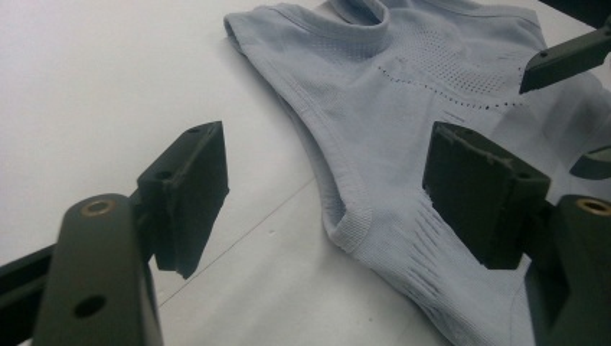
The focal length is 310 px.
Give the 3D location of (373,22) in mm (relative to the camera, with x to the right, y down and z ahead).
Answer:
(64, -140, 290)

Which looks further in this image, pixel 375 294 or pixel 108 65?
pixel 108 65

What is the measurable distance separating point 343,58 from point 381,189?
0.129 meters

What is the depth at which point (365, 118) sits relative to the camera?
0.224 metres

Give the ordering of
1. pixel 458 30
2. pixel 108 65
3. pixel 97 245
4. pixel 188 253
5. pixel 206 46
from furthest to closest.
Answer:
pixel 458 30, pixel 206 46, pixel 108 65, pixel 188 253, pixel 97 245

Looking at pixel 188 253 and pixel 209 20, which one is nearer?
pixel 188 253

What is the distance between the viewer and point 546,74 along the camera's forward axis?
0.560 ft

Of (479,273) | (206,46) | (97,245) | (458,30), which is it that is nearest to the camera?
(97,245)

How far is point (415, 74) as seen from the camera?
0.852ft

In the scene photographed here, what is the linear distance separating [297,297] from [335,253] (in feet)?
0.106

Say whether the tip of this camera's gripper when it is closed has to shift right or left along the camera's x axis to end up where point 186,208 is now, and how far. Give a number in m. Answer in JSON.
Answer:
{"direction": "left", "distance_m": 0.036}

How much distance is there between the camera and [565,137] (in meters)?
0.247

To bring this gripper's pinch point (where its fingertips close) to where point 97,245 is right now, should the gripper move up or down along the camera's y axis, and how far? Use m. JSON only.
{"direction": "down", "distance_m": 0.019}

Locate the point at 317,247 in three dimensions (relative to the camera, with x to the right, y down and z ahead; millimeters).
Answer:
(7, 41, 175)

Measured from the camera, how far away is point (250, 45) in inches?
9.20

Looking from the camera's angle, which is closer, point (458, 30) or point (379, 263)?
point (379, 263)

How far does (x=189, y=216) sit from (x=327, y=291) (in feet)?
0.339

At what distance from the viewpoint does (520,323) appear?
165 mm

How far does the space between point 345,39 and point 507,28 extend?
0.533 feet

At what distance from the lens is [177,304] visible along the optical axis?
14.7 centimetres

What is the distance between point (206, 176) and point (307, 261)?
0.093m

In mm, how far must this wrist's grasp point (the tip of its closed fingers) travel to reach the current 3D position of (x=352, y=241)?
72

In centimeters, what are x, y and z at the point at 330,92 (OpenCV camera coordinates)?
(1.8, -5.8, 22.8)

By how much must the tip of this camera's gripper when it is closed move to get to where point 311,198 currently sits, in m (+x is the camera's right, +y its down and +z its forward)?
(-0.001, 0.020, 0.084)

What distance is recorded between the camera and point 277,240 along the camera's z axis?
0.173m

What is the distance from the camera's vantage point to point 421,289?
15.9 centimetres

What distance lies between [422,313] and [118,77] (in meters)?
0.244
